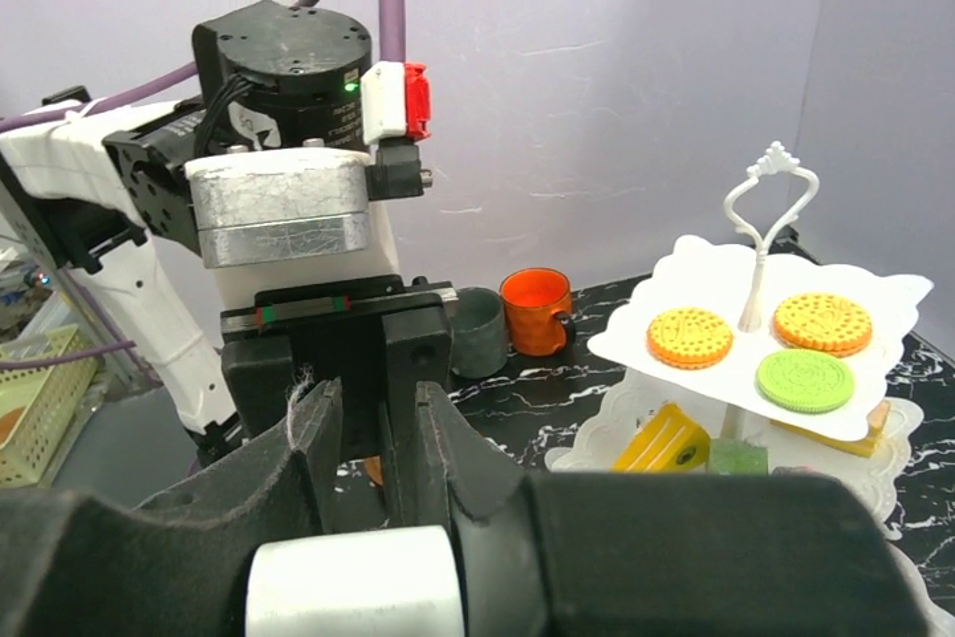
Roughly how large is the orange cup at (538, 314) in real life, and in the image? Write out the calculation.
Real size ≈ 11.5 cm
Opposite edges: (531, 268), (546, 355)
Size in the image = √((546 - 531)² + (355 - 268)²) = 88 px
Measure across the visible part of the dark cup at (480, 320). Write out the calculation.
Real size ≈ 11.6 cm
Opposite edges: (480, 288), (480, 377)
Size in the image = 377 - 288 = 89 px
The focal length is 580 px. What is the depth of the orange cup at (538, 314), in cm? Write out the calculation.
Depth = focal length × real size / size in the image = 580 × 11.5 / 88 = 75.8 cm
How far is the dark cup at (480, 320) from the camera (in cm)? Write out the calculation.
Depth = focal length × real size / size in the image = 580 × 11.6 / 89 = 75.6 cm
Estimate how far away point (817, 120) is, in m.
0.745
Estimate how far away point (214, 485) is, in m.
0.079
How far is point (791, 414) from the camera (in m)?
0.297
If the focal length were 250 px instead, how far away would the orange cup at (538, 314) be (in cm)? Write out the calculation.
Depth = focal length × real size / size in the image = 250 × 11.5 / 88 = 32.7 cm
